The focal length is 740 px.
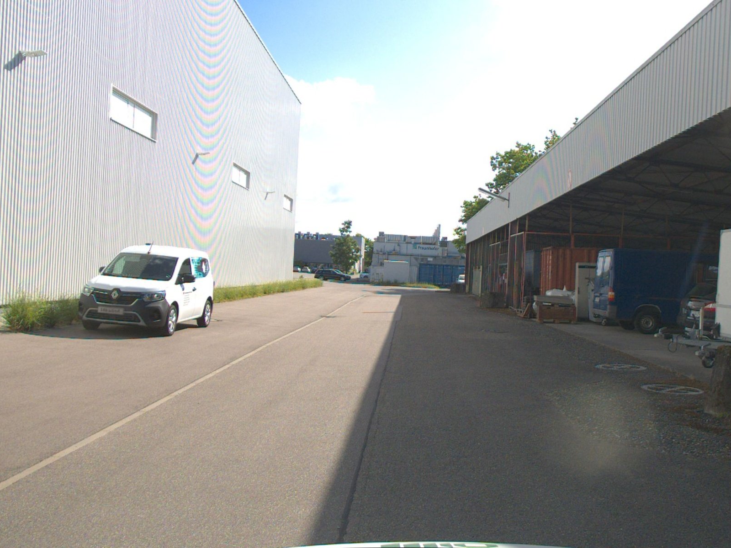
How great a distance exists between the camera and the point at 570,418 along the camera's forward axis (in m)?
7.94

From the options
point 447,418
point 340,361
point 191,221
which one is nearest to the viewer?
point 447,418

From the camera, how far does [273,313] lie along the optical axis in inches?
999

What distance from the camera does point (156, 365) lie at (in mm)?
11521

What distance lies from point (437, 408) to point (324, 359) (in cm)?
482

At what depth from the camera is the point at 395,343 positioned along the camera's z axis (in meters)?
15.9

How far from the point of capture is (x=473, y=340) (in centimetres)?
1687

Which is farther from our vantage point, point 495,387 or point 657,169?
point 657,169

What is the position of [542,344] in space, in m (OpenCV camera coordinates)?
(3.98, 1.51, 16.49)

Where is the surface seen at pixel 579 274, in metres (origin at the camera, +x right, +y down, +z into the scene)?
(7.36, 0.02, 25.12)

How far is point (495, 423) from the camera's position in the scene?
24.6 ft

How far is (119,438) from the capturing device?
6.98 meters

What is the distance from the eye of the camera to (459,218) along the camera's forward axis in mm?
71533

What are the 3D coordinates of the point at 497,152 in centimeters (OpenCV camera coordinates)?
(1295, -1133, 7184)

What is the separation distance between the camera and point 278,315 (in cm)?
2480

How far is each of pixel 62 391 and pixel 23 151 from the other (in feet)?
38.1

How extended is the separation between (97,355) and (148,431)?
545 cm

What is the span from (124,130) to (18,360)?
1532 cm

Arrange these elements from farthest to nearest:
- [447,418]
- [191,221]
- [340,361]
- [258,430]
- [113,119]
[191,221], [113,119], [340,361], [447,418], [258,430]

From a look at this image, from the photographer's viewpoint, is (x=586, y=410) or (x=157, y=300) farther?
(x=157, y=300)

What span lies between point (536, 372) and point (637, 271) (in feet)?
33.6

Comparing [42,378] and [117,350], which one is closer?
[42,378]

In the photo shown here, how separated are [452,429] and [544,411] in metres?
1.62
